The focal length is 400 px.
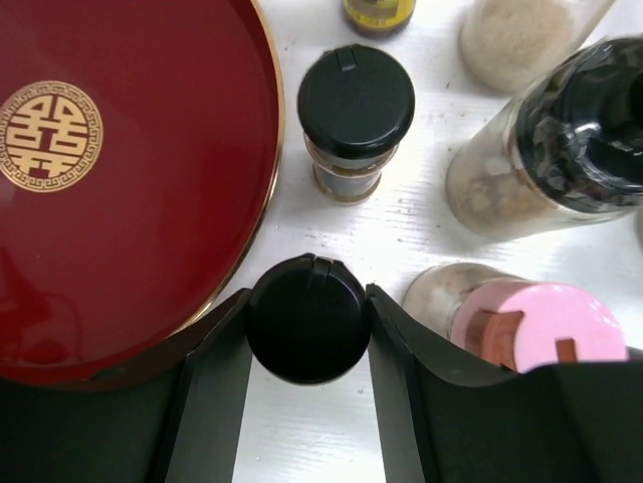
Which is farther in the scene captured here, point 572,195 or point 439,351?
point 572,195

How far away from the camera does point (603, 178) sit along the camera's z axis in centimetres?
12.8

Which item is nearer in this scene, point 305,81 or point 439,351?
point 439,351

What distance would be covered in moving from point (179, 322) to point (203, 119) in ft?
0.399

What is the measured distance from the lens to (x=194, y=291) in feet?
0.753

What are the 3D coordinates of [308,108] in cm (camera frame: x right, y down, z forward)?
(-0.5, -4.7, 13.6)

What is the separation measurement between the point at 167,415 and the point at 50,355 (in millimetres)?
218

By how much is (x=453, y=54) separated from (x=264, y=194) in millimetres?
147

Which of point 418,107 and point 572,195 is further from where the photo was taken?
point 418,107

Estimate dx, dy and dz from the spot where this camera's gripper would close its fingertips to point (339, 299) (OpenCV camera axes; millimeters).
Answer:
(10, -2, -25)

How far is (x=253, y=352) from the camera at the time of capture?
12.6 centimetres

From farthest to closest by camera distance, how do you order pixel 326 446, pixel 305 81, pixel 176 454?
pixel 326 446
pixel 305 81
pixel 176 454

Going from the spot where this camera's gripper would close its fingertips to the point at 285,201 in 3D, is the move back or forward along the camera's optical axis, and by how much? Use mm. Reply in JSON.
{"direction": "forward", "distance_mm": 90}

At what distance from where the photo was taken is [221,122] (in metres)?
0.240

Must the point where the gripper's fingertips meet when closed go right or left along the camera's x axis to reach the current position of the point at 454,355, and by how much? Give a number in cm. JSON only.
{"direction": "right", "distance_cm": 3.2}

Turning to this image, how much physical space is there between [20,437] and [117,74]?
0.853 ft

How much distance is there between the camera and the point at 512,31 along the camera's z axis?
197 millimetres

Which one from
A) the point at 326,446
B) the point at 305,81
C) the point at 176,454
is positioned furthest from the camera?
the point at 326,446

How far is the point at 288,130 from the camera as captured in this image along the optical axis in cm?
24.2

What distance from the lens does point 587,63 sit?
12.9 centimetres

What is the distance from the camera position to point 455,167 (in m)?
0.224

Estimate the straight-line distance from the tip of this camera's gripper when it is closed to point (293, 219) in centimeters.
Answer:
9.6

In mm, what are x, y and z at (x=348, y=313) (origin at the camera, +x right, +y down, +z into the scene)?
(8, 21, 124)

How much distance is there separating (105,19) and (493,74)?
24.2cm

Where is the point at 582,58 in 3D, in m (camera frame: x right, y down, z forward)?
(0.087, -0.063, 0.131)

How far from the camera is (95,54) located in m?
0.246

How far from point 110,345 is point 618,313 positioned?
300mm
